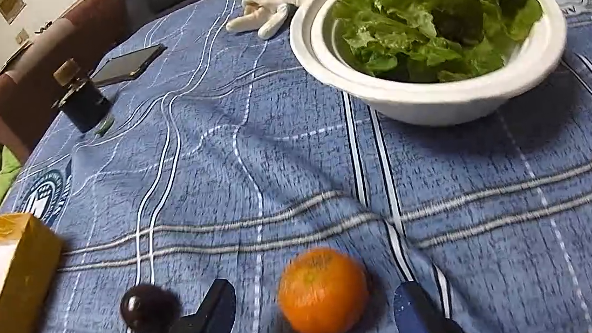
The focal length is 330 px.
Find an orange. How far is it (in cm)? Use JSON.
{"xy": [322, 284], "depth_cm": 11.1}
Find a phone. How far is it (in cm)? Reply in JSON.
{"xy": [124, 67], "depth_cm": 41.7}
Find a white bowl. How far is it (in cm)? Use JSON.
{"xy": [454, 101], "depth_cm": 11.5}
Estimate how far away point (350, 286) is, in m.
0.11
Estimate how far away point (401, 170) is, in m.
0.16
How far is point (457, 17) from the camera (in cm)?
14.9
